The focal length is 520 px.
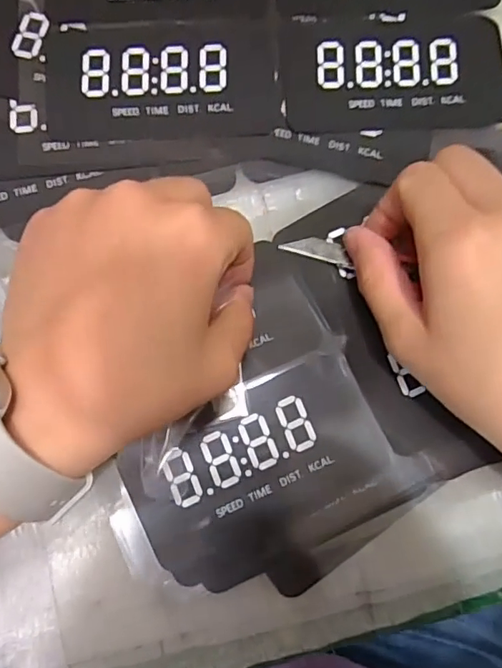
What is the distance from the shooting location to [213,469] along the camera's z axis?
226mm

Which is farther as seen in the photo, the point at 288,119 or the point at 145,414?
the point at 288,119

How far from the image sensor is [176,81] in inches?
10.55

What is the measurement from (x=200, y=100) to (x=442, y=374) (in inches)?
6.82

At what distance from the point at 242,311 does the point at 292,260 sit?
0.179 feet

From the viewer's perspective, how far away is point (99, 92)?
26.3 cm

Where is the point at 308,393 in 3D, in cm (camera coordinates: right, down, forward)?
(2.6, 2.9, 23.9)

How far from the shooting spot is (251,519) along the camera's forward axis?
222 mm

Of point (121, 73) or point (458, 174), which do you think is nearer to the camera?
point (458, 174)

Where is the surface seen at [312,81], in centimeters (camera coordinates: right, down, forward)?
(2.9, -12.2, 27.6)

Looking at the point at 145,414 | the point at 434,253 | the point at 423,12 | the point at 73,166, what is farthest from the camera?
the point at 423,12

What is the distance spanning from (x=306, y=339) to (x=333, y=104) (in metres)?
0.119

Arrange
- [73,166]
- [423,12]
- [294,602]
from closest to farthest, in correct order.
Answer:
[294,602] < [73,166] < [423,12]

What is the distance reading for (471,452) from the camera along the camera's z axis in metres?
0.240

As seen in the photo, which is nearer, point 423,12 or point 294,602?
point 294,602

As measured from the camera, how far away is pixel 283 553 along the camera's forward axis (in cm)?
22.0

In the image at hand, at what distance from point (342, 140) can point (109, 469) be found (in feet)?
0.635

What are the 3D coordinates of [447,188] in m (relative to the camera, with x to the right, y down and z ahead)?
(0.073, -0.053, 0.208)

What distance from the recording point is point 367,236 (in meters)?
0.234

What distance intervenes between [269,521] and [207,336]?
0.096m

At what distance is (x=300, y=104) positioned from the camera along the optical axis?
272mm

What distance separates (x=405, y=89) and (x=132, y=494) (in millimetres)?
238

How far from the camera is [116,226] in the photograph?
0.163 m
